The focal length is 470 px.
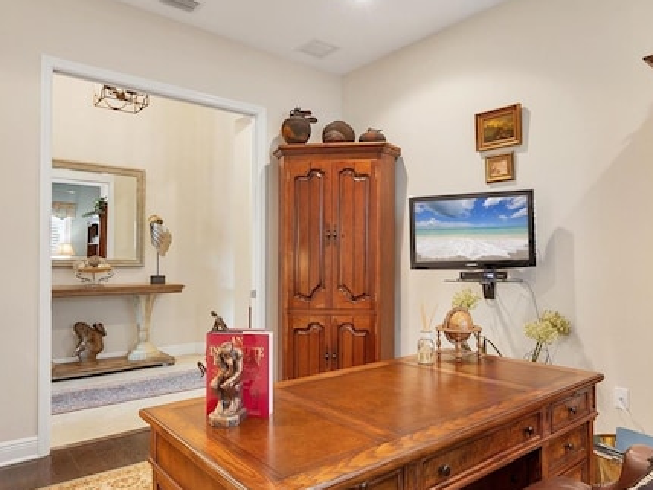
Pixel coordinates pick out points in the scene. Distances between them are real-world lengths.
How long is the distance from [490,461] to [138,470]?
219 cm

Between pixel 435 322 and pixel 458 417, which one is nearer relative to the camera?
pixel 458 417

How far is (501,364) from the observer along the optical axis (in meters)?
2.14

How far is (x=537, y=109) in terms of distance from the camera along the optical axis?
3070 millimetres

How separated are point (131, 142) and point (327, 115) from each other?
2854mm

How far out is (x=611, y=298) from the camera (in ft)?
8.80

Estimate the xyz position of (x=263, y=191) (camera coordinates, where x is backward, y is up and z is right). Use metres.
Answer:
(-4.05, 0.45, -0.53)

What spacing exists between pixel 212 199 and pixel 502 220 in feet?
14.8

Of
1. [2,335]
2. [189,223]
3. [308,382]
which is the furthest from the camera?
[189,223]

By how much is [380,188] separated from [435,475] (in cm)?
268

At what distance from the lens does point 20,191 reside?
9.75 feet

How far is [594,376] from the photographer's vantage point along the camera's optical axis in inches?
77.1

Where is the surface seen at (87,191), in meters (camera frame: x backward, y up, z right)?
(-5.71, 0.62, -2.81)

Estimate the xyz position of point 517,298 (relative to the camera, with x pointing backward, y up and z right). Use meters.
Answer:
(-3.13, -0.36, 1.28)

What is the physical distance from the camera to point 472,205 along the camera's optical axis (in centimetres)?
319

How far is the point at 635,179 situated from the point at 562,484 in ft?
5.96

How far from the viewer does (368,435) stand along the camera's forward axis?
4.18 ft

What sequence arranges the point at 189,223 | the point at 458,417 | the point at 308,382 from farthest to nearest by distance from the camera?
the point at 189,223 > the point at 308,382 > the point at 458,417

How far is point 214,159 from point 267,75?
272 centimetres

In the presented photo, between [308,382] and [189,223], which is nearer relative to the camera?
[308,382]

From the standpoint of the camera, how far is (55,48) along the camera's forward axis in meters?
3.11

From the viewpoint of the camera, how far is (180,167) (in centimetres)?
639

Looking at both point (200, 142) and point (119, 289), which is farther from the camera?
point (200, 142)
